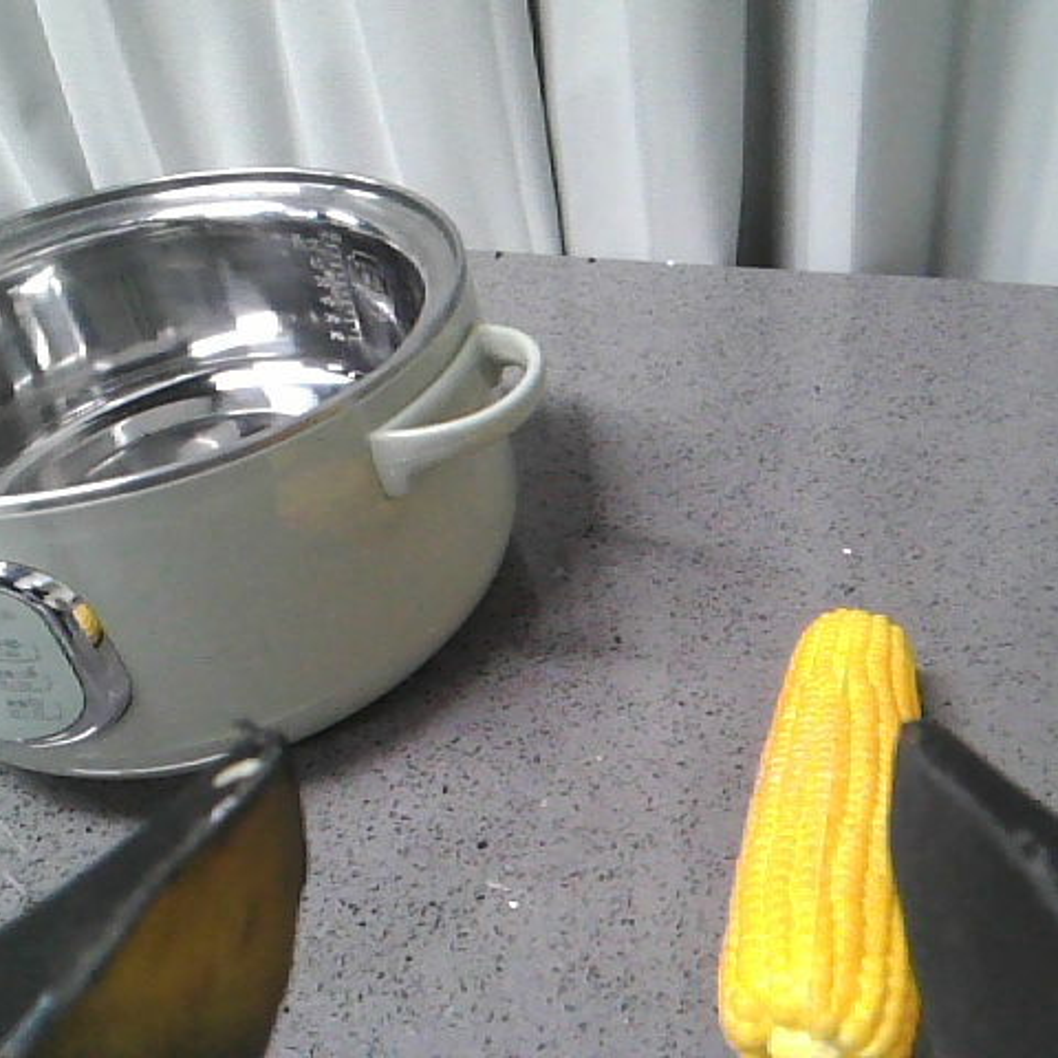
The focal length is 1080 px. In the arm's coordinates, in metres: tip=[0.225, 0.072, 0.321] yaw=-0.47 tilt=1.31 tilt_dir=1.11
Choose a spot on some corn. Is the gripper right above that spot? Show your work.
Corn: at (814, 968)
Going straight down, the gripper lands: below the picture
Error right in the picture ≈ 0.043 m
Error up in the picture ≈ 0.070 m
Picture right, in the arm's axes = (cos(yaw), sin(yaw)) = (cos(-0.47), sin(-0.47)) = (0.892, -0.453)
Picture up, in the arm's axes = (-sin(yaw), cos(yaw)) = (0.453, 0.892)
Move = error right · picture right + error up · picture up = 0.043 · (0.892, -0.453) + 0.070 · (0.453, 0.892) = (0.070, 0.043) m
Goal = tip + move = (0.225, 0.072) + (0.070, 0.043) = (0.295, 0.115) m
Distance to move = √(0.070² + 0.043²) = 0.082 m
Lined up (within 0.02 m)? 0.082 ≥ 0.02, so no
